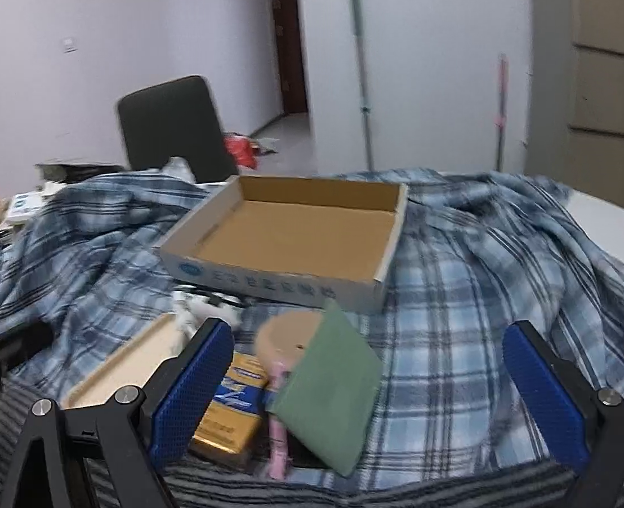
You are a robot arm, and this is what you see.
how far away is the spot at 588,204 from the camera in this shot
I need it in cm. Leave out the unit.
38.3
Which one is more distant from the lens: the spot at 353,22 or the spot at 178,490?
spot at 353,22
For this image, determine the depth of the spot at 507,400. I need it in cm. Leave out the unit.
18.2
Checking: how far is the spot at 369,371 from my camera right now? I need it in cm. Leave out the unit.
22.9
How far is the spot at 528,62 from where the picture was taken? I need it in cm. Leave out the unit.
103.0
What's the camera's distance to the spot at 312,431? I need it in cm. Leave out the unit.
17.0
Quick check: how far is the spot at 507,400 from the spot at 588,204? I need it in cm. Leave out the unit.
38.1
